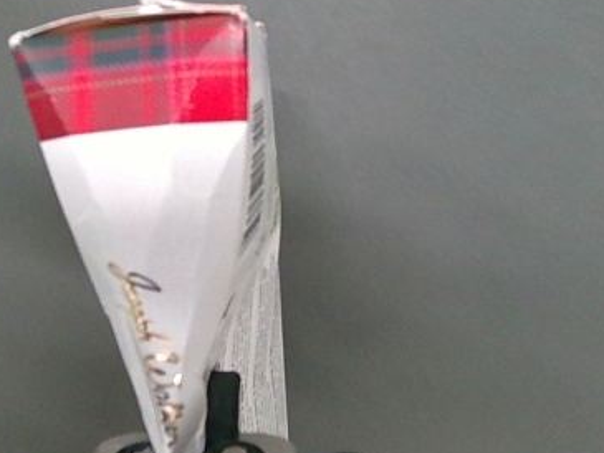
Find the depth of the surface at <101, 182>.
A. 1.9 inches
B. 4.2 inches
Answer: B.
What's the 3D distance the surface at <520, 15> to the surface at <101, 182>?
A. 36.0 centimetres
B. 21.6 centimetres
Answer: B.
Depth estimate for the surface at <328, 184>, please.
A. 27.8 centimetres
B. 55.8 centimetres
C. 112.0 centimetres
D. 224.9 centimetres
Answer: A.
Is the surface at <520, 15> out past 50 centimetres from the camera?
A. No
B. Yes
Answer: A.
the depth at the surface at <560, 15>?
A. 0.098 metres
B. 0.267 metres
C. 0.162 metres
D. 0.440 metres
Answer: B.
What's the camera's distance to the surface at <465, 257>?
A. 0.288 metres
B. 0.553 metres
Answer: A.
